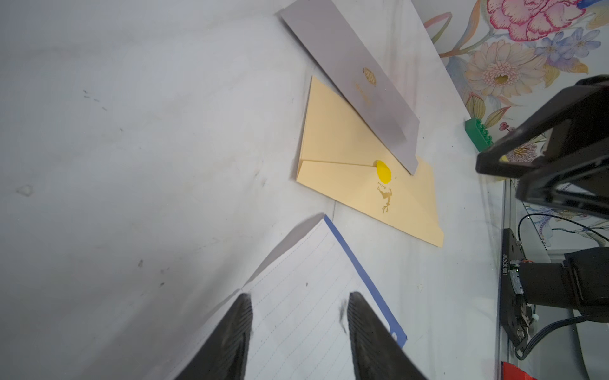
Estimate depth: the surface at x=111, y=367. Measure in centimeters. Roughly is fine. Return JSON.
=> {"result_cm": 9}
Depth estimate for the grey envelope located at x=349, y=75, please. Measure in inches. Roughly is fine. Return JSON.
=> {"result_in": 10}
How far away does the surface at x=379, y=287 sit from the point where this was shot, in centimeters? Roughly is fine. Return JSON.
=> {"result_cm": 19}
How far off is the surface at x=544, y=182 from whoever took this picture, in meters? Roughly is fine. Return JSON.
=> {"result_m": 0.12}
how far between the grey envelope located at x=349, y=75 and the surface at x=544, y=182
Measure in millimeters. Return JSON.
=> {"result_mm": 189}
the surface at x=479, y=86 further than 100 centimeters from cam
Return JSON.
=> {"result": false}
